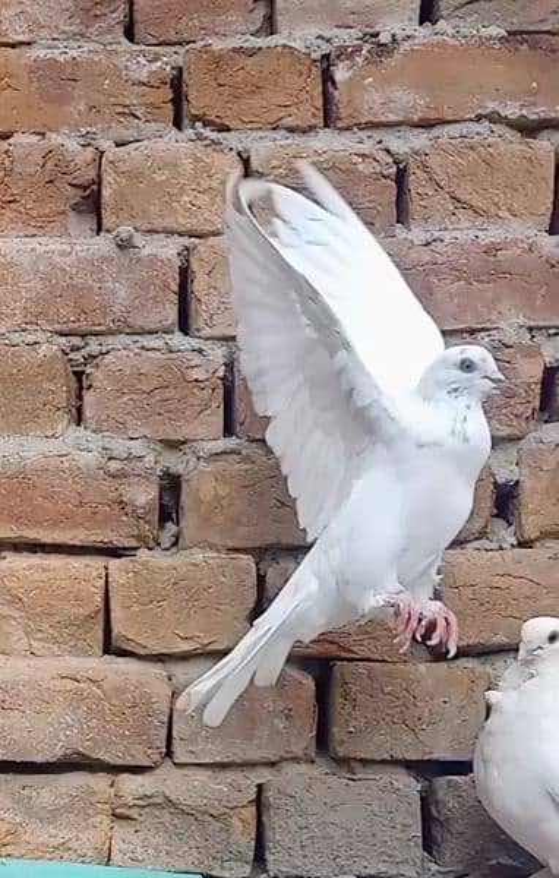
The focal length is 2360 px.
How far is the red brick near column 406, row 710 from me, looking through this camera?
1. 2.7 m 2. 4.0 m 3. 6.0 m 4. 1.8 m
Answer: 4
